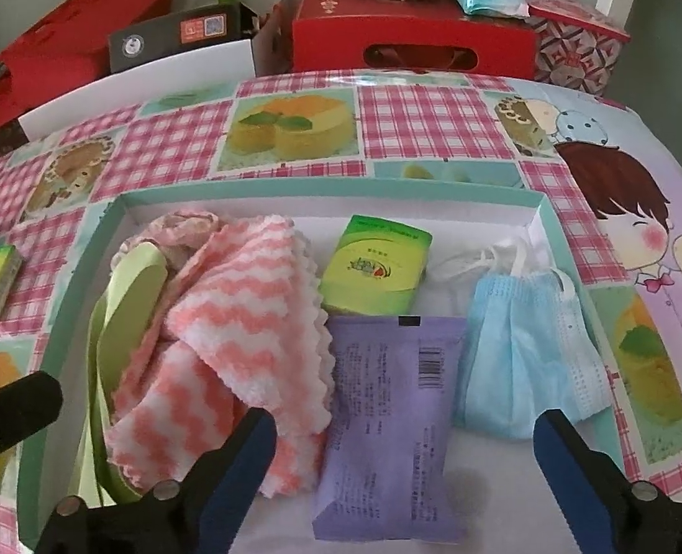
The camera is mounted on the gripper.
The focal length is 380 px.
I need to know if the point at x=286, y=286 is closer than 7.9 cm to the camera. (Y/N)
N.
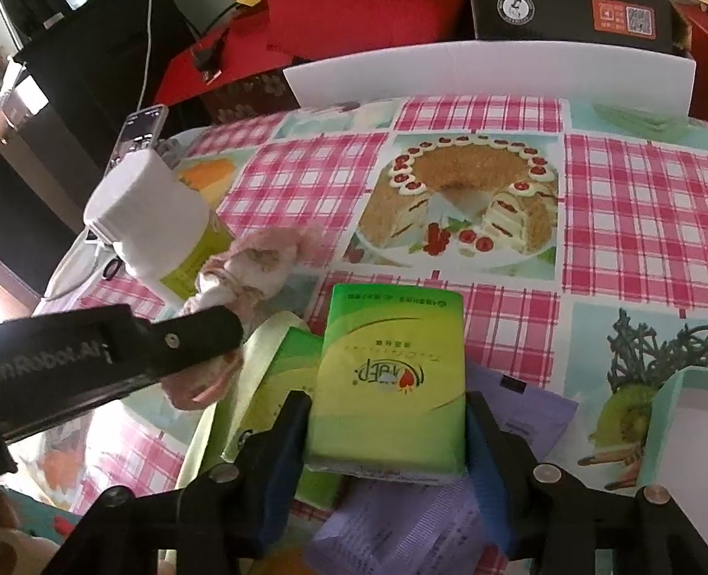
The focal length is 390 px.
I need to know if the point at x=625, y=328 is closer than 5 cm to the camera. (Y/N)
N.
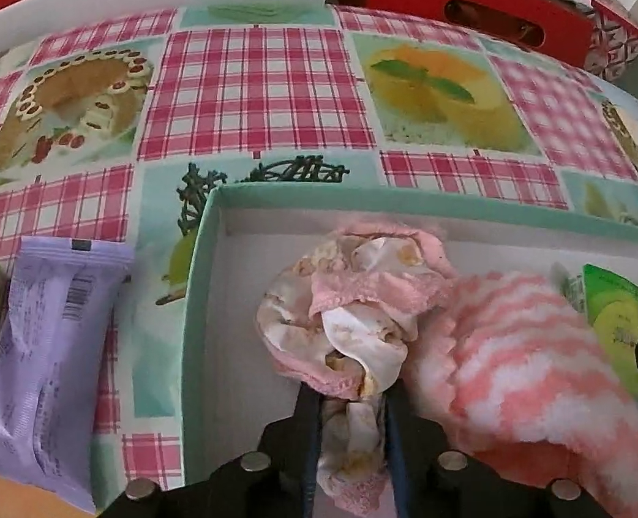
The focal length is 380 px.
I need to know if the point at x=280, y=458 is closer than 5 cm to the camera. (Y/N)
N.
